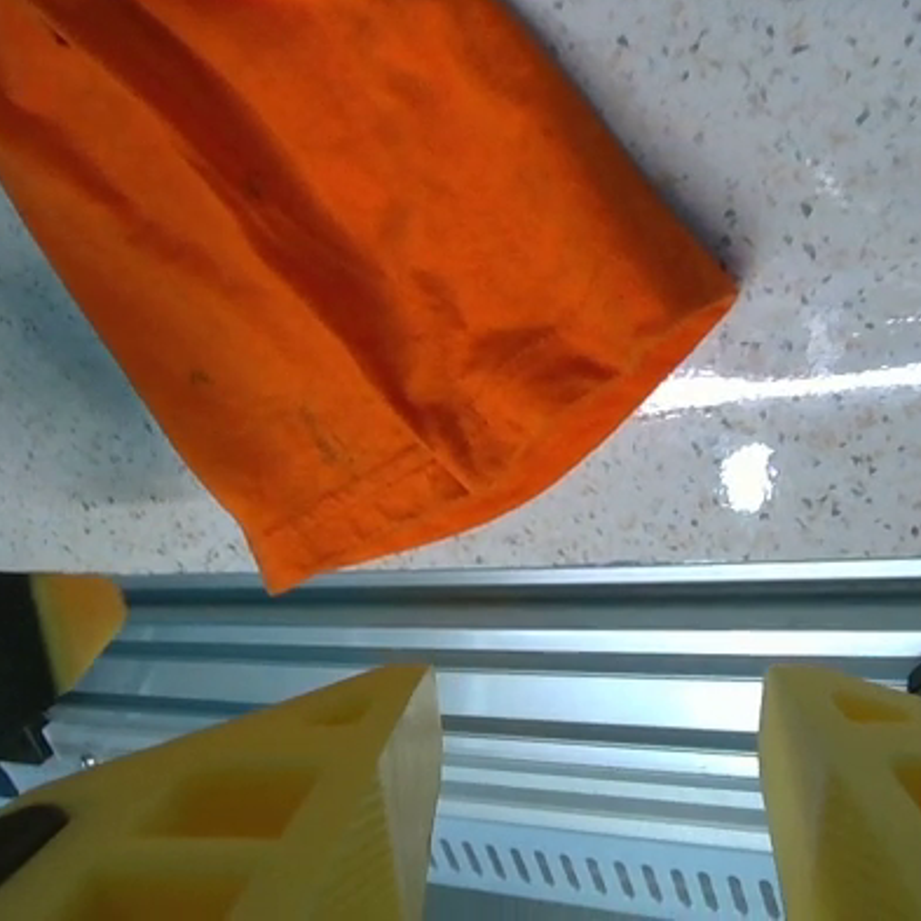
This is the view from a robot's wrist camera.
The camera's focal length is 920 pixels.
Along the gripper's pointing direction, would the cloth @ x=380, y=275 lie beyond a 30 cm advance?
Nope.
In order to align with the cloth @ x=380, y=275, should the arm translate left or right?
Left.
